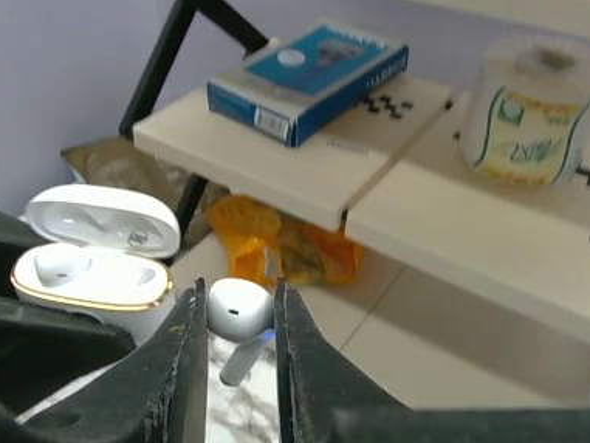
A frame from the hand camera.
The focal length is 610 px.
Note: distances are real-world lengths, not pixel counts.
How far is the point at (x=72, y=248) to the point at (x=514, y=180)? Answer: around 16.1 inches
How far does the camera sit from the point at (x=72, y=248)? Answer: around 8.0 inches
Pick the farther one: the point at (x=19, y=37) or the point at (x=514, y=180). Answer: the point at (x=19, y=37)
Judging by depth only, is the point at (x=115, y=152) nearer to the viewer than the point at (x=212, y=96)? Write 1 for yes and 0 for no. Answer: 0
Now find how far the point at (x=19, y=37) is from the point at (x=115, y=152). Answer: around 7.8 inches
How far away from the viewer does the point at (x=231, y=123) sit? Answer: around 23.2 inches
How far does the point at (x=129, y=386) lie from the point of view of this shot? Answer: around 3.4 inches
